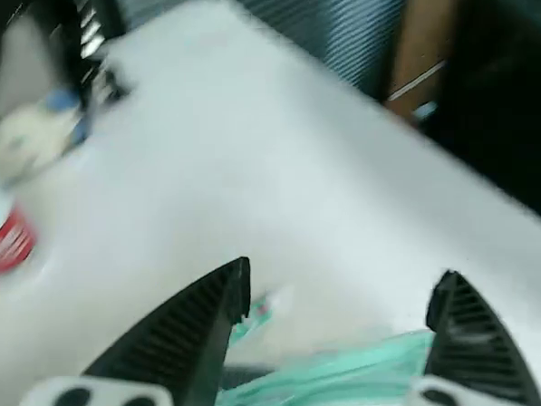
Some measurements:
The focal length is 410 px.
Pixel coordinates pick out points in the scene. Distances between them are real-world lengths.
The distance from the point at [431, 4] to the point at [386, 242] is 90.3 cm.
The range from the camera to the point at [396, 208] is 46.5 cm.
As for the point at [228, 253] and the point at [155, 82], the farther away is the point at [155, 82].
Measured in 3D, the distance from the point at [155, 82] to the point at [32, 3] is 18.3 cm.
